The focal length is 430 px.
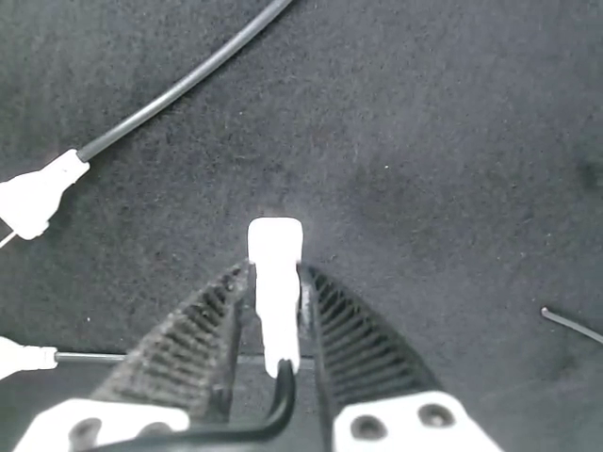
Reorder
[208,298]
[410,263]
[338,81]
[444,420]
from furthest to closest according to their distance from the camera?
[410,263], [338,81], [208,298], [444,420]

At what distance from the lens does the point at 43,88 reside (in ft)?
0.534

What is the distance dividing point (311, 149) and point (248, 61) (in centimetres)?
4.1

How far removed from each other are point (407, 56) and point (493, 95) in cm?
3.7

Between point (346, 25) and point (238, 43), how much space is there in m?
0.040

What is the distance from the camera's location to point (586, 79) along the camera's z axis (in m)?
0.166

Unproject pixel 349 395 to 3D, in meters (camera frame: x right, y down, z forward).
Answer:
(0.010, 0.034, 0.082)

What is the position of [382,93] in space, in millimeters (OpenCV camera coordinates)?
(34, -49, 166)

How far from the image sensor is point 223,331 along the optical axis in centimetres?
9.8

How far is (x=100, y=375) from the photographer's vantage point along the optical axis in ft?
0.662

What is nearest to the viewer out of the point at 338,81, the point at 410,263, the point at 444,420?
the point at 444,420

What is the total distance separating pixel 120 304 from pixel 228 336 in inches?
4.45

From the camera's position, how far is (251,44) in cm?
16.0

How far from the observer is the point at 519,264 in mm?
188

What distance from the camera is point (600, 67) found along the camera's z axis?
16.4 centimetres

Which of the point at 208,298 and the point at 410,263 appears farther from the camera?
the point at 410,263

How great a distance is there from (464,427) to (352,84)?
0.414ft

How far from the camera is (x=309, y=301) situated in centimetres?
11.4

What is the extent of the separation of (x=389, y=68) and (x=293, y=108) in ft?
0.129

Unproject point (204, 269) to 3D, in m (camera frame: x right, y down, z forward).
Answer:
(-0.040, 0.022, 0.186)

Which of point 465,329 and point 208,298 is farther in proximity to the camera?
point 465,329

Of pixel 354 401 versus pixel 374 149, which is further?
pixel 374 149

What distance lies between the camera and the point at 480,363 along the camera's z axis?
0.203 metres
